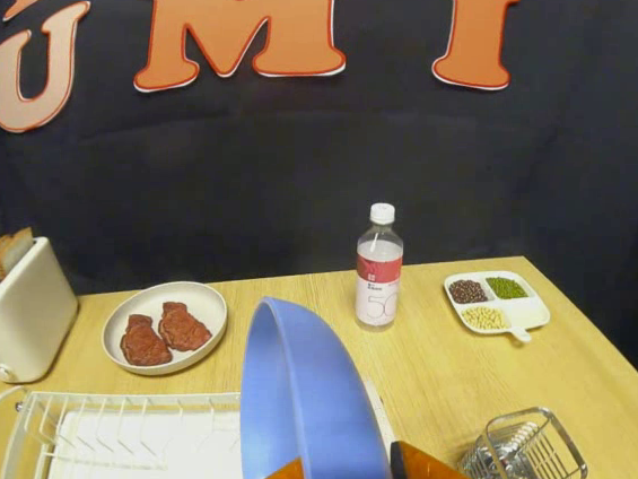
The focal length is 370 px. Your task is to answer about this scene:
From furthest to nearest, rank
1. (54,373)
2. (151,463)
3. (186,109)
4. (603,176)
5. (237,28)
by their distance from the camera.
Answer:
(603,176)
(186,109)
(237,28)
(54,373)
(151,463)

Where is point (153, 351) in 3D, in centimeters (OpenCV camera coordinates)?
(-22.8, 16.2, 44.1)

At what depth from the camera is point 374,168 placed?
62.3 centimetres

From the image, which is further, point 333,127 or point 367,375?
point 333,127

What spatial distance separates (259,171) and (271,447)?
1.661 ft

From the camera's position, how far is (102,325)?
50.8 cm

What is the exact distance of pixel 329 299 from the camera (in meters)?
0.569

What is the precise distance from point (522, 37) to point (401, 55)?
239 mm

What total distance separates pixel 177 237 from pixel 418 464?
64.0 cm

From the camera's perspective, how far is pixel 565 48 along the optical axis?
497mm

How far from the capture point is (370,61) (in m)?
0.527

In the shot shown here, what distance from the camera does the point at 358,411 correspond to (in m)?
0.094

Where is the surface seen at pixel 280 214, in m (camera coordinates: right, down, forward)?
(-0.068, -0.053, 0.653)

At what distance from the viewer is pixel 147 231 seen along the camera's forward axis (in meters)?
0.646

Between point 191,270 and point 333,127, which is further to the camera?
point 191,270

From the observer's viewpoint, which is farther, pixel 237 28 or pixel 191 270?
pixel 191 270

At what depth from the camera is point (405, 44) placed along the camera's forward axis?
1.677 ft

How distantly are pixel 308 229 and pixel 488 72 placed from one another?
462 mm

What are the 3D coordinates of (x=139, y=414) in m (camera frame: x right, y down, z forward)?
(-0.213, 0.215, 0.341)

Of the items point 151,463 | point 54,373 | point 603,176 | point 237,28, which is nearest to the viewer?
point 151,463

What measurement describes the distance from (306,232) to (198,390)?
376 mm

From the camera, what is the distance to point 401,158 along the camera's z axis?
2.024ft

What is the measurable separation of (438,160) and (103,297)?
0.658 meters
